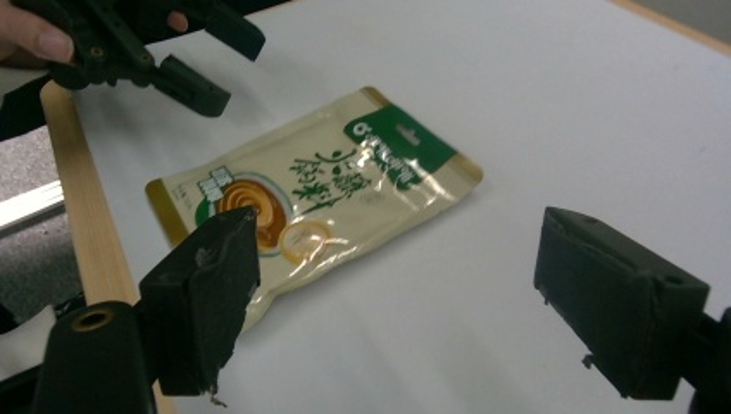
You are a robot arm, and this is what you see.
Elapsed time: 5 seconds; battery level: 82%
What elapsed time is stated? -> The stated elapsed time is 5 seconds.
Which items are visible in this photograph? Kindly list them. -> A food packet, a white table with wooden edging, black grippers and part of a hand are visible.
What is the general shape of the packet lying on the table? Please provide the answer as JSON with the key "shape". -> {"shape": "rectangular"}
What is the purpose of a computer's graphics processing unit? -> A graphics processing unit performs many calculations in parallel, chiefly to render images and video.
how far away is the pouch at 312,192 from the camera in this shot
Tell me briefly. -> The camera sees the pouch at 312,192 at a depth of 23.3 cm.
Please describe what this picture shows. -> The picture shows a shiny beige, green and gold packet lying on a white tabletop with wooden edging, with black gripper jaws in the foreground and a hand beside another black gripper at the upper left.
